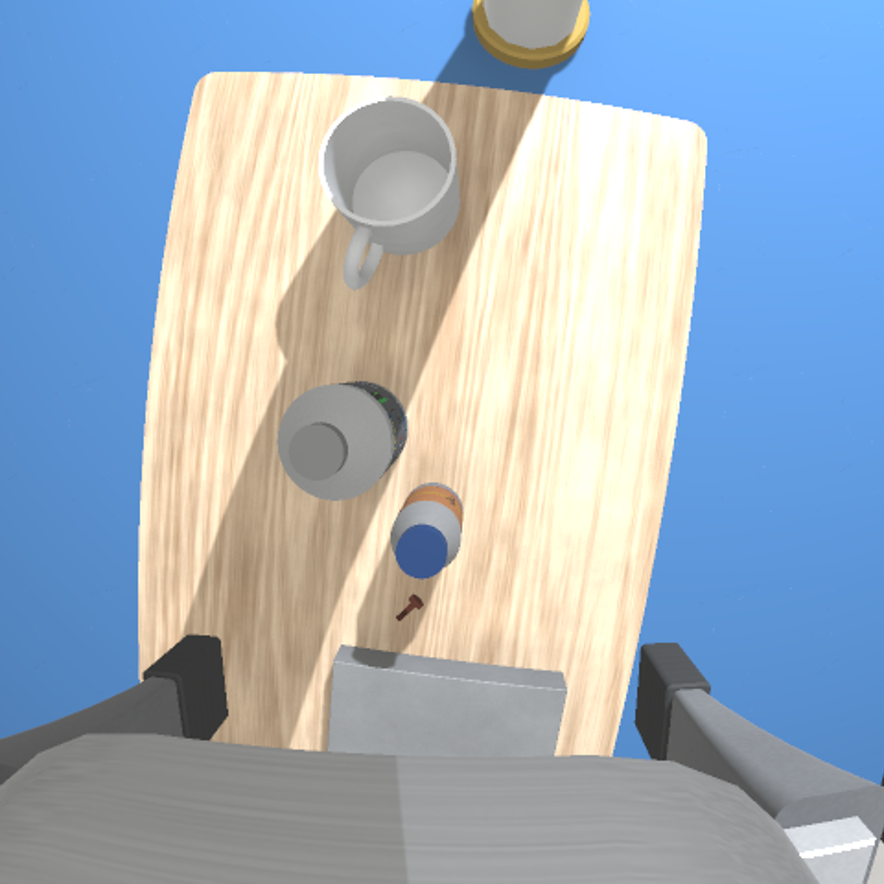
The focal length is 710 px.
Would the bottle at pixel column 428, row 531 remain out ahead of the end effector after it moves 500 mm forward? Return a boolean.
False

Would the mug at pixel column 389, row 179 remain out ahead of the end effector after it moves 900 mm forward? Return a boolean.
False

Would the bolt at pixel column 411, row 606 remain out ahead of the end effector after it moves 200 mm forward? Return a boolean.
True

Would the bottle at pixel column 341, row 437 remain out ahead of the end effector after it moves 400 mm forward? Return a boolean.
False

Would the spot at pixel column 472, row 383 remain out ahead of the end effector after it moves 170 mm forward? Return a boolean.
True

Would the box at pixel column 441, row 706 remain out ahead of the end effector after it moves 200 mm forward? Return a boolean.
True

